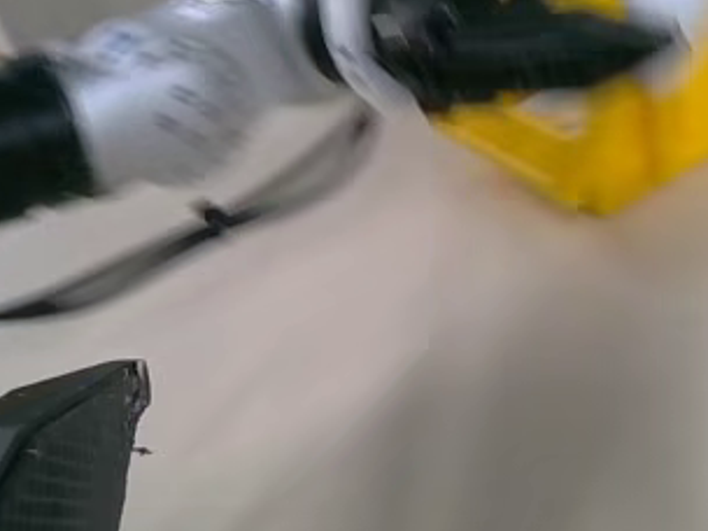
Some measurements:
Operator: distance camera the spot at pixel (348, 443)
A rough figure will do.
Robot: 0.37 meters
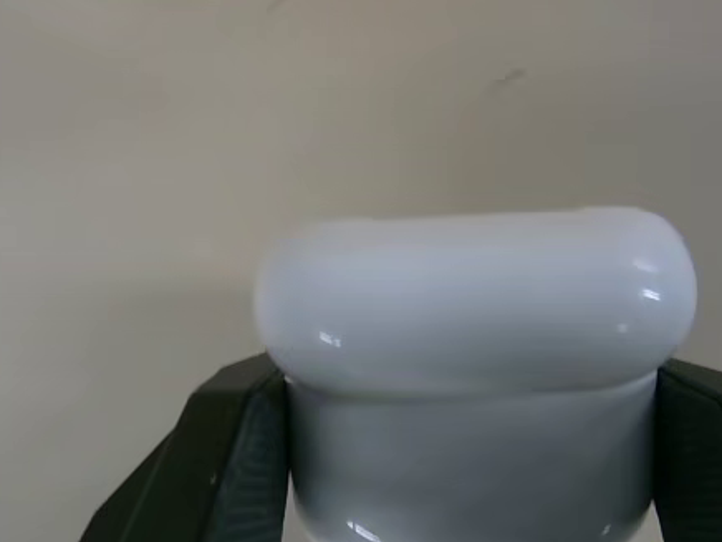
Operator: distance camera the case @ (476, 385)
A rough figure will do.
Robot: 0.08 meters
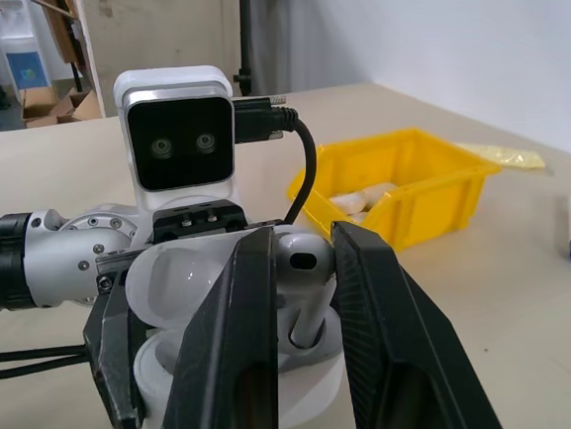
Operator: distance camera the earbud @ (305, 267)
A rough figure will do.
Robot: 0.10 meters
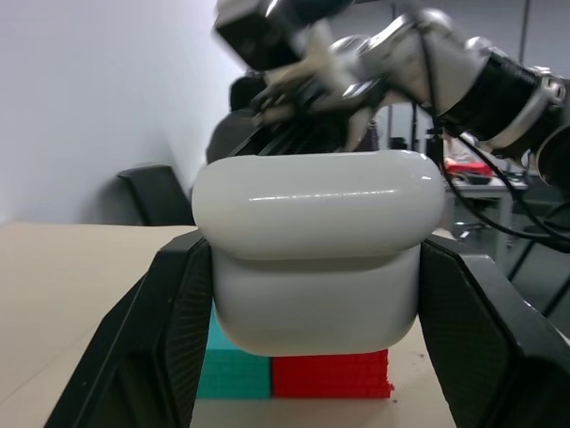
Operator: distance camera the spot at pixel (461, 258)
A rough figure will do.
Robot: 0.07 meters
